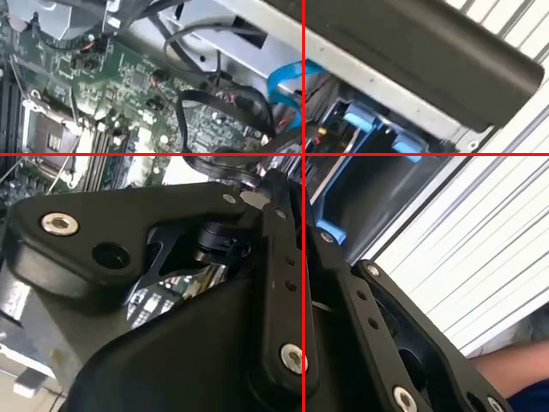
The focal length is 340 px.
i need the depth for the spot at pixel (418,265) roughly 16 in
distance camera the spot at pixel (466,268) roughly 16 in
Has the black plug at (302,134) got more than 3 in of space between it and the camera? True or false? true
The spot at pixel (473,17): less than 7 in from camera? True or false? false
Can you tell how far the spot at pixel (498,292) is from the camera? roughly 16 in
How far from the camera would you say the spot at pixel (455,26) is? roughly 6 in
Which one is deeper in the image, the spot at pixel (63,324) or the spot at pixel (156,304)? the spot at pixel (156,304)
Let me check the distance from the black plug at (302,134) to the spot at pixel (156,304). roughly 15 in
